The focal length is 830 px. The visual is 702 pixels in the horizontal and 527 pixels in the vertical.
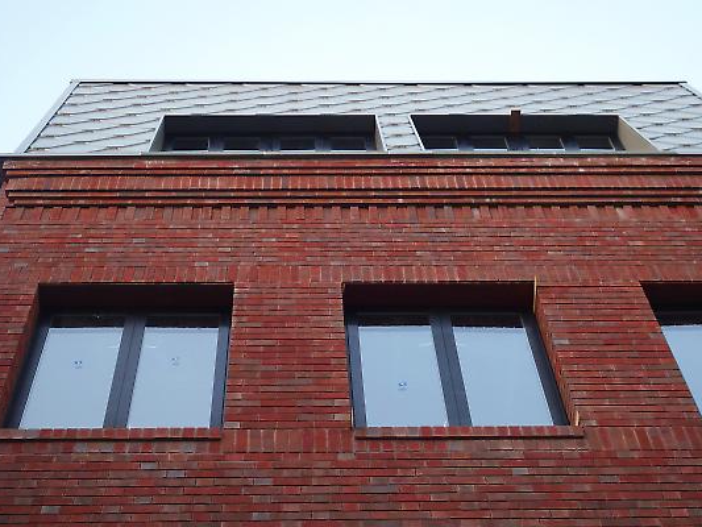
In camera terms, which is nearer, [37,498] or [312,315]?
[37,498]

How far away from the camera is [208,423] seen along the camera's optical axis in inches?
269

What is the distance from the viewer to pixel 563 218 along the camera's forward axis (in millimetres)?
8804

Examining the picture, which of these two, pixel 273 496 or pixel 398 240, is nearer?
pixel 273 496

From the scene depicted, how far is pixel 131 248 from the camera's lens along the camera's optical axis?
8159 mm

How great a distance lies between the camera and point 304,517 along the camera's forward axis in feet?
19.1

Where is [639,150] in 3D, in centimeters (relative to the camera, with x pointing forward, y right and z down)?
(1066, 367, -144)

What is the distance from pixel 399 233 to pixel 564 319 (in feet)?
6.17

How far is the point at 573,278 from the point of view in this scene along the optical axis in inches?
315

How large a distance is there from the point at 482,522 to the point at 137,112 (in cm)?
777

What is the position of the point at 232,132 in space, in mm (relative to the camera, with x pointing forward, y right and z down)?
(11549, -1648, -1821)

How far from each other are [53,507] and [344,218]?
4163 millimetres

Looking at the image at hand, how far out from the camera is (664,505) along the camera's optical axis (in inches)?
235

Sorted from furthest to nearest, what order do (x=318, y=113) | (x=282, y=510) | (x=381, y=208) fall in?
(x=318, y=113) > (x=381, y=208) > (x=282, y=510)

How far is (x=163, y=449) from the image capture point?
6251 mm

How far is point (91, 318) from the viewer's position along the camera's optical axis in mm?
7874

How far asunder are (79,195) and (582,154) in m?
5.62

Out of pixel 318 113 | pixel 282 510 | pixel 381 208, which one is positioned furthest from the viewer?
pixel 318 113

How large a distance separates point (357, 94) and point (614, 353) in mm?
6415

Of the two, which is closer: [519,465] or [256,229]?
[519,465]

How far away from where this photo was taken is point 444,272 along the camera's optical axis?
8.02 m

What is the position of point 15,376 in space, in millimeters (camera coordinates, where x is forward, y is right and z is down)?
(6982, -2832, 949)

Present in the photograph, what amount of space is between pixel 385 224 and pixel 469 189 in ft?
3.63
